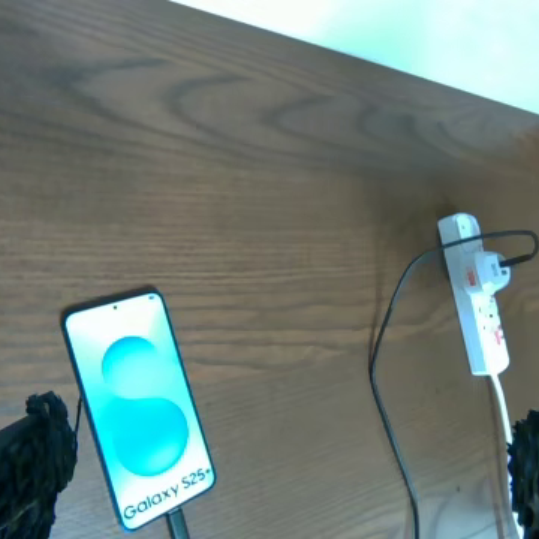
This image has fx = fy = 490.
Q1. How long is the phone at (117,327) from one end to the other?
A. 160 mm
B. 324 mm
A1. A

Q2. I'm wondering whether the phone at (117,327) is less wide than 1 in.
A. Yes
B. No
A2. B

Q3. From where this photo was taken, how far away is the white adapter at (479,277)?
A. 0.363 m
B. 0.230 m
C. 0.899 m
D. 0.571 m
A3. D

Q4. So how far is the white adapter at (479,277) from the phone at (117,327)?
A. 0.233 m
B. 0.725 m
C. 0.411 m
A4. C

